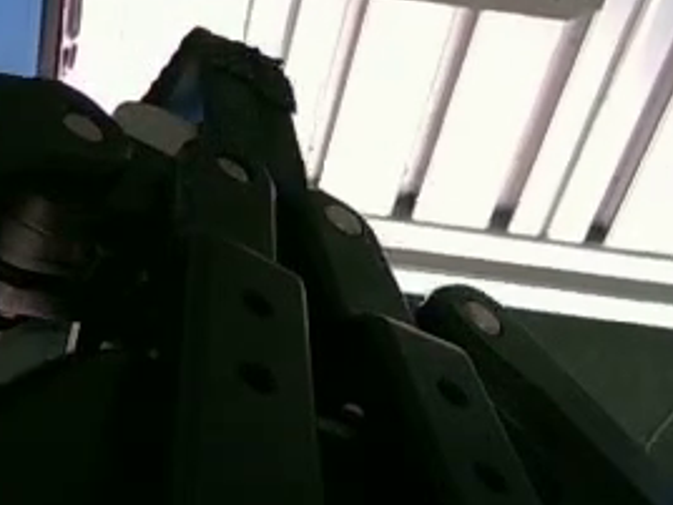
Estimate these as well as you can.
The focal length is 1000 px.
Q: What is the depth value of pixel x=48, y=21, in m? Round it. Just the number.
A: 0.18
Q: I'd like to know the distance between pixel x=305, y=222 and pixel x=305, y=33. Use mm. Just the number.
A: 243
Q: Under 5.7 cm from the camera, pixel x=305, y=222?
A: no
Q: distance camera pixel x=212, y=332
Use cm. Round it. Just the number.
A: 9
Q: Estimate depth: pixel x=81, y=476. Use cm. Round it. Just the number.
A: 7
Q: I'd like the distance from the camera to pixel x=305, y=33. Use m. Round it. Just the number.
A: 0.36
